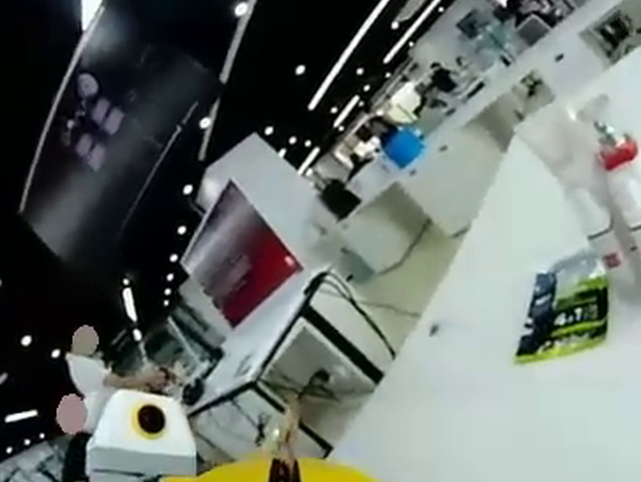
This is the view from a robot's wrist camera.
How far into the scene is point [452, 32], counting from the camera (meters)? 4.493 meters.
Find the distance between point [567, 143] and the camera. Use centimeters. 25.9 centimeters.
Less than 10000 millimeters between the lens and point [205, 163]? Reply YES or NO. YES.
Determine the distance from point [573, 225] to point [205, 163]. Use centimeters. 486.4 centimeters.
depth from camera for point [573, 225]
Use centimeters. 45.9 centimeters.
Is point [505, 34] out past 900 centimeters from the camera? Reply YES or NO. NO.
